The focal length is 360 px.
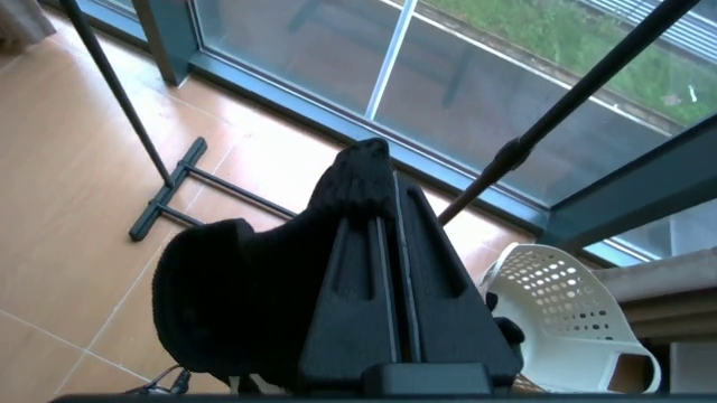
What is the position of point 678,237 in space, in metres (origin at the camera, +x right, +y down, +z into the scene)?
(1.117, 0.116, 1.236)

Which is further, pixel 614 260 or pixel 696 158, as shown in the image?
pixel 614 260

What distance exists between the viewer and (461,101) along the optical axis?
1.142 meters

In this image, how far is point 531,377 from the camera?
1.112m

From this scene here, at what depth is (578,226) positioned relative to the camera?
3.910 feet

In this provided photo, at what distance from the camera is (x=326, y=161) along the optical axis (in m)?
1.363

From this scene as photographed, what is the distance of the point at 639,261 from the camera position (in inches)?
55.53

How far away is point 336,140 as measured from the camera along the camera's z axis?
55.13 inches

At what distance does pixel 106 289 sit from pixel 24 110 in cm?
70.5

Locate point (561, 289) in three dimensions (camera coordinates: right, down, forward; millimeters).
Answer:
(654, 271, 1141)

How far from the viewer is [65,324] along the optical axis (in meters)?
0.983

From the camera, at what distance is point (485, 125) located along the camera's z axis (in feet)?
3.903

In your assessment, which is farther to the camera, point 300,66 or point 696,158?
point 300,66

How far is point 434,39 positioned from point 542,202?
0.797m

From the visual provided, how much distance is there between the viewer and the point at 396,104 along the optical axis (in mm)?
1272

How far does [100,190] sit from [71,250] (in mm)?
200

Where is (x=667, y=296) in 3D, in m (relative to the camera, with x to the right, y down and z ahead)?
(0.900, 0.266, 1.032)

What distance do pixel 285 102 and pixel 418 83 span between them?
1.689 ft

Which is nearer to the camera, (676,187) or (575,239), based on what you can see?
(676,187)

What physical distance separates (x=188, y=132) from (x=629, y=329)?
1.491 metres

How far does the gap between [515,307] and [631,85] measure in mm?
770
